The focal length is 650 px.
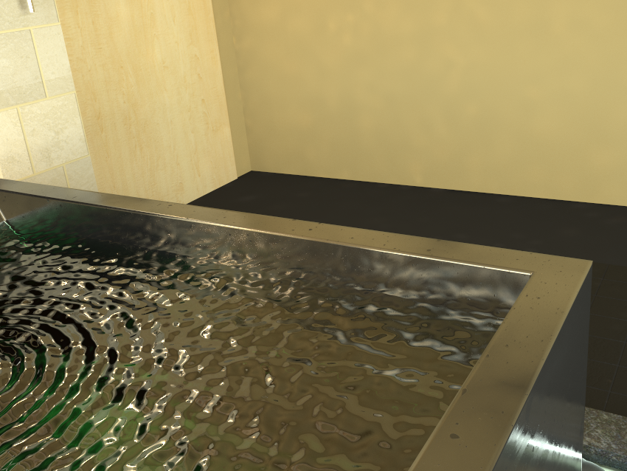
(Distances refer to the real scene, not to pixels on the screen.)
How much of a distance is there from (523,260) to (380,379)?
15.7 inches

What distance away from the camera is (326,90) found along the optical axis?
4181 mm

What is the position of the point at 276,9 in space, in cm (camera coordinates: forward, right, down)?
(415, -24, -145)

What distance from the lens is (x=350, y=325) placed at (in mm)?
1408

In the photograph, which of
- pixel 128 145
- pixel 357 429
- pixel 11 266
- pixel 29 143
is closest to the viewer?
pixel 357 429

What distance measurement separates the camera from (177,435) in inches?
44.4

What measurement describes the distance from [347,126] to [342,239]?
2.75m

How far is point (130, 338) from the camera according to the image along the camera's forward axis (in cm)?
145

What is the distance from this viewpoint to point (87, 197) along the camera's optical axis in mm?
2054

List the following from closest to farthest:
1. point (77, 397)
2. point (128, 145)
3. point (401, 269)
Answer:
point (77, 397) → point (401, 269) → point (128, 145)

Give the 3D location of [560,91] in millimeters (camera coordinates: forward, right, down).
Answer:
(3428, 1301, -757)

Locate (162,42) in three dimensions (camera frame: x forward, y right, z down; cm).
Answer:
(387, -90, -116)

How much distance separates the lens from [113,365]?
1.35 metres

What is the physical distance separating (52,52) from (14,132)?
1.34 feet

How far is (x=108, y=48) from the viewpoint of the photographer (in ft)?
11.6

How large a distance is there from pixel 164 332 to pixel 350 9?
9.64 feet

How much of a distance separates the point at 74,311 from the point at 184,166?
266 cm

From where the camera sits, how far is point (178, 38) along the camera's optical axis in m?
3.97

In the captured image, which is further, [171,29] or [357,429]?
[171,29]

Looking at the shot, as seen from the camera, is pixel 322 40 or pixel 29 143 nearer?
pixel 29 143

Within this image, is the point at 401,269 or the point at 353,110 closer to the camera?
the point at 401,269

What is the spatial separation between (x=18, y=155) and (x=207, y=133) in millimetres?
1630

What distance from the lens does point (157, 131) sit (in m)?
3.93
